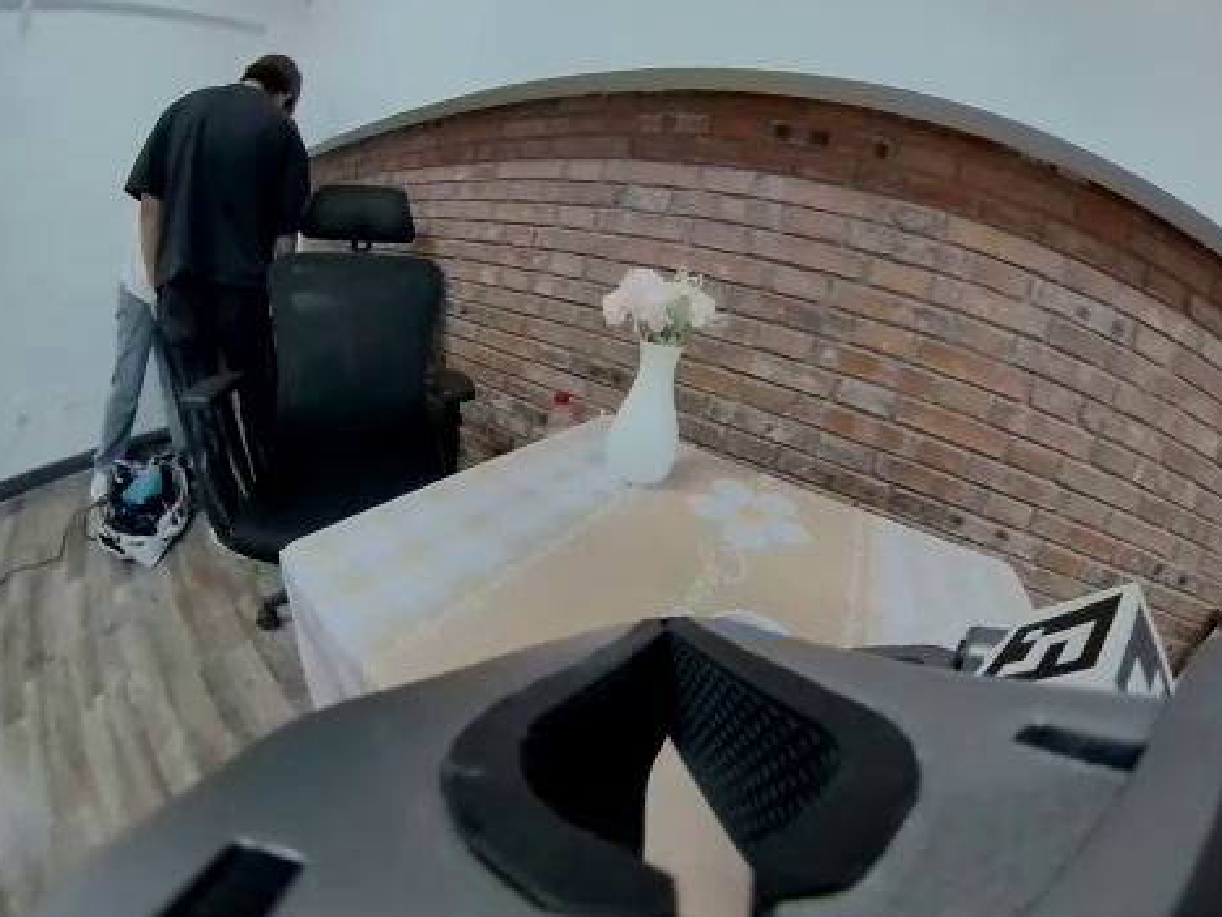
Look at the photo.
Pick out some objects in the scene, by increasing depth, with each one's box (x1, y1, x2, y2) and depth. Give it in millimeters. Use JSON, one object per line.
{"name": "white flower bouquet", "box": [603, 269, 721, 347], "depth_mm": 465}
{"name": "white vase", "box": [606, 342, 682, 486], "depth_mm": 539}
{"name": "black office chair", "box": [180, 185, 475, 562], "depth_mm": 1004}

